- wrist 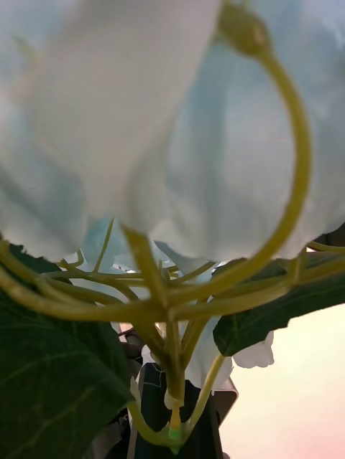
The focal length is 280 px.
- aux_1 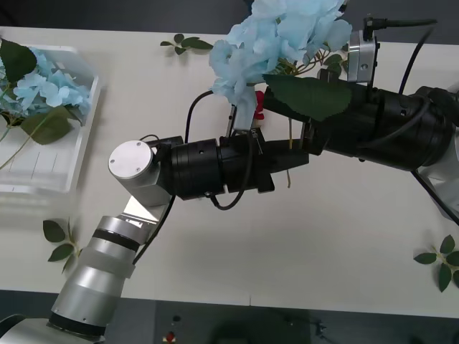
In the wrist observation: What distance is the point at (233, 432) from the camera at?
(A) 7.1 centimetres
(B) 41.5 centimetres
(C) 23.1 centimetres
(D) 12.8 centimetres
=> (B) 41.5 centimetres
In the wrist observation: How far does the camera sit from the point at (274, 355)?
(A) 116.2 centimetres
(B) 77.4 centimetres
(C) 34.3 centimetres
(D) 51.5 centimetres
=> (D) 51.5 centimetres
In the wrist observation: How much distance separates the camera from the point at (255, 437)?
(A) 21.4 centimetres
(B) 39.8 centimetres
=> (B) 39.8 centimetres
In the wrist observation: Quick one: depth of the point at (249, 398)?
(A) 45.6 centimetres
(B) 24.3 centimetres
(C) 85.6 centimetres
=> (A) 45.6 centimetres
